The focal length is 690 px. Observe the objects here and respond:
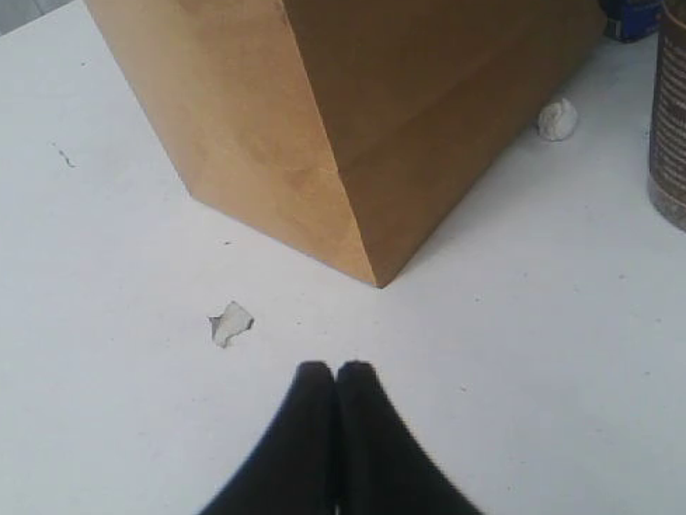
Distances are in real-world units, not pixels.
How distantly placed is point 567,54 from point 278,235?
192 mm

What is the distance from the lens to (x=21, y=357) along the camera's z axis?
0.340 m

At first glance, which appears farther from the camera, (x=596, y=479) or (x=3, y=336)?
(x=3, y=336)

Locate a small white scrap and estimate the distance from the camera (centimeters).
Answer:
(232, 323), 32.4 centimeters

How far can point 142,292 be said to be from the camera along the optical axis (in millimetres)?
354

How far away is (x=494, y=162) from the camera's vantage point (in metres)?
0.363

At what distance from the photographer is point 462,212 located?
34.2cm

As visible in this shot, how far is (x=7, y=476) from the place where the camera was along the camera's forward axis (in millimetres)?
291

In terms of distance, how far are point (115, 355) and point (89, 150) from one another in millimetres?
192

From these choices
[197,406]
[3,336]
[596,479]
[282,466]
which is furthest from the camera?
[3,336]

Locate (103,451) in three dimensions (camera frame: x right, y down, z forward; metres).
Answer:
(-0.100, 0.080, 0.290)

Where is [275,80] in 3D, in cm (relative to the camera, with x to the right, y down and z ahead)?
(-2.4, -6.3, 24.4)

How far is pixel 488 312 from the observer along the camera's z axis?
0.295 meters

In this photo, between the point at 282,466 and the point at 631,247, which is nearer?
the point at 282,466

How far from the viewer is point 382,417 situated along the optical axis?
3.78 inches

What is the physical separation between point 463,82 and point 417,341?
11.5 cm

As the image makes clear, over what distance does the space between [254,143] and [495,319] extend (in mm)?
125

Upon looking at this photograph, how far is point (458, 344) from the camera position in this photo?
0.943 ft
